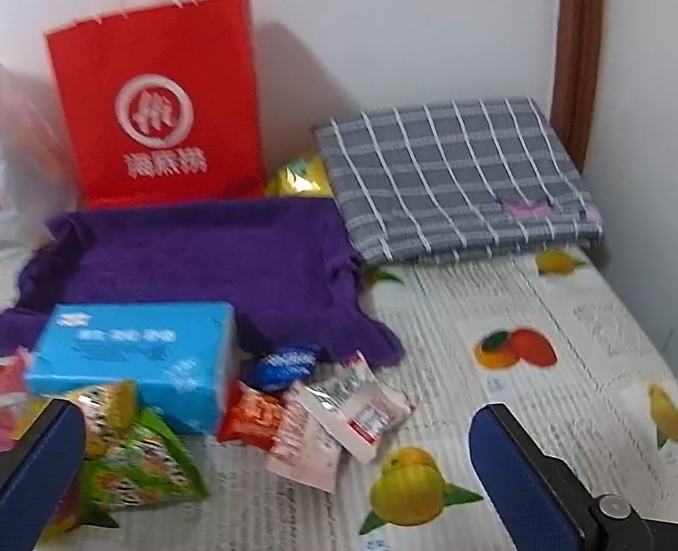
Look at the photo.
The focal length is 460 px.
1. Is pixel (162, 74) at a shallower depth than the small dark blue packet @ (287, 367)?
No
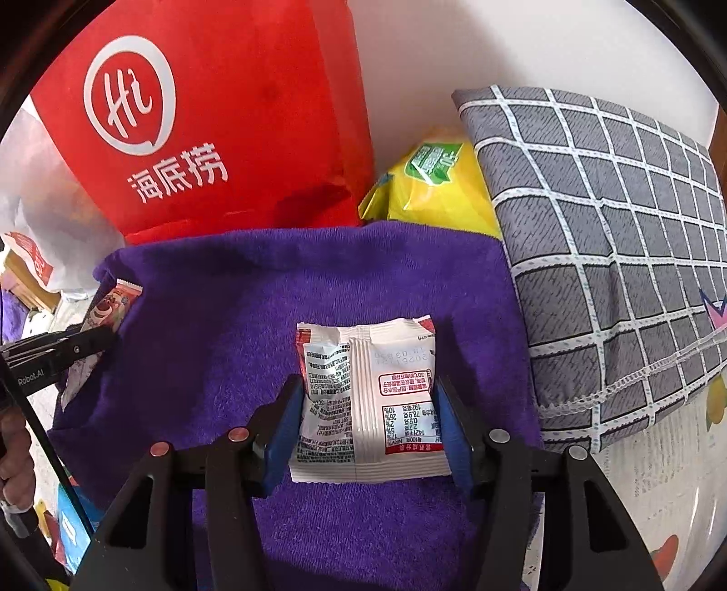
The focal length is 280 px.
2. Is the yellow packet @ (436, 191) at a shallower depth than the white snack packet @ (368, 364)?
No
